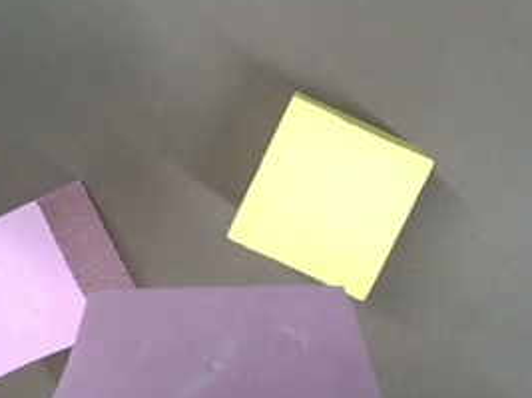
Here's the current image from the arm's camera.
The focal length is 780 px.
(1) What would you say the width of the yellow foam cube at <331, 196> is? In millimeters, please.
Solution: 59 millimeters
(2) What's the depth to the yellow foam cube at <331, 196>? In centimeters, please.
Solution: 30.0 centimeters
